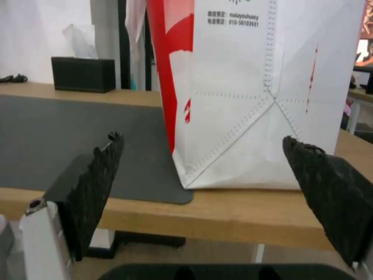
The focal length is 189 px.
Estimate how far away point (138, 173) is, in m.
0.28
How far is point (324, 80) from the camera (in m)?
0.23
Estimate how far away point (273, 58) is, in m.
0.22
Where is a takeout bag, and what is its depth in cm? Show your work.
Location: (253, 96)
Opposite edges: (161, 94), (347, 94)
Span in pixels = 347 - 161 = 186 px
Actual span ≈ 24.7 cm
Distance from the camera = focal length × actual span / span in pixels = 189 × 24.7 / 186 = 25.1 cm
